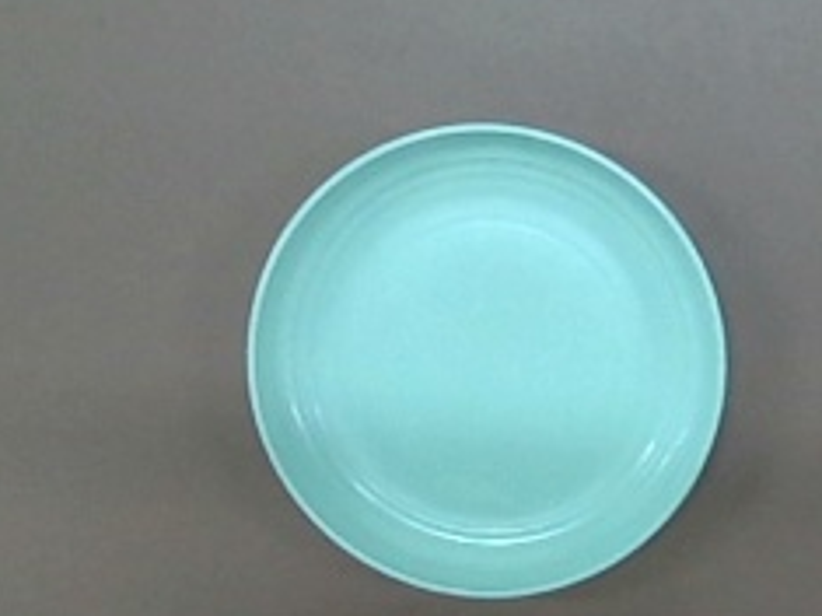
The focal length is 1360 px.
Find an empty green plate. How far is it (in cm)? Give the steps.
Location: (487, 365)
Endpoints: (271, 253), (702, 469)
Apparent size = sqrt((702 - 271)^2 + (469 - 253)^2) = 482 px
True size ≈ 20.0 cm
Distance = focal length * true size / apparent size = 1360 * 20.0 / 482 = 56.4 cm
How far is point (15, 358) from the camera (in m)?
0.59
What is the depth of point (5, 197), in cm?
57.9
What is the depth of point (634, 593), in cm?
60.6
